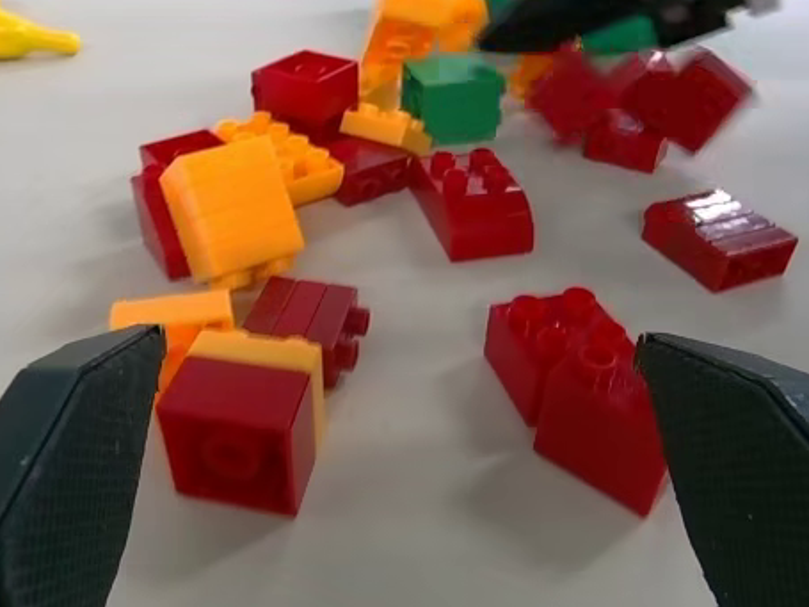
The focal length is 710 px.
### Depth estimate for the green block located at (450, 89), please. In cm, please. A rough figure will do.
I'd say 31 centimetres.

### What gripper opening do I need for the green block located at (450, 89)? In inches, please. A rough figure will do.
It's about 2 inches across.

